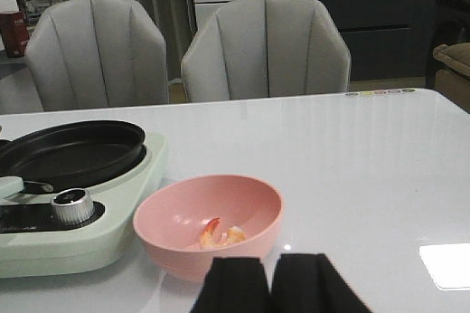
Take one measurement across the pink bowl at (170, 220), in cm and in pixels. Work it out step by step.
Physical span ≈ 12.7 cm
Edges: (145, 247), (281, 197)
Apparent span = sqrt((281 - 145)^2 + (247 - 197)^2) = 145 px
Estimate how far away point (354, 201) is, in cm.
50.8
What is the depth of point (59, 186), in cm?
43.5
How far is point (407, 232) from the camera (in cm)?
44.6
